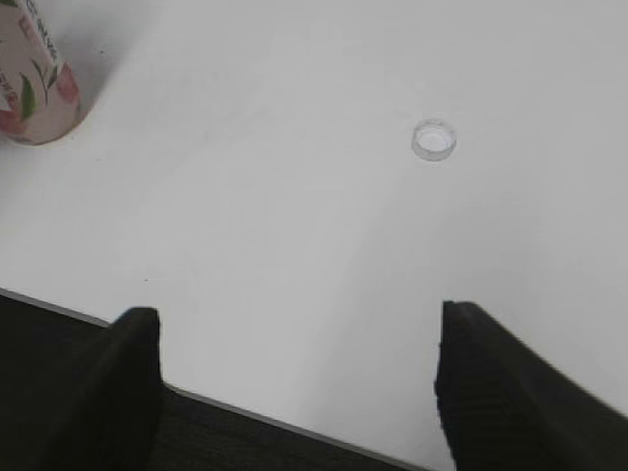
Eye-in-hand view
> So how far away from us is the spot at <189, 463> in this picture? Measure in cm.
113.1
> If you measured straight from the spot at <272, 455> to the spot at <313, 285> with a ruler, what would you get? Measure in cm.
85.8
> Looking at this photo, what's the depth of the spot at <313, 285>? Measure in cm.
37.6
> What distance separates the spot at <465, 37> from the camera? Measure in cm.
48.3
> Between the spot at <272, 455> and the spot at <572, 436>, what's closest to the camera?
spot at <572, 436>
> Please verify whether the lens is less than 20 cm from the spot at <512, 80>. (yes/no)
No
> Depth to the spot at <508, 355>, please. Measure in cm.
9.5
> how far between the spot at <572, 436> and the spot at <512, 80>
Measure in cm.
43.0
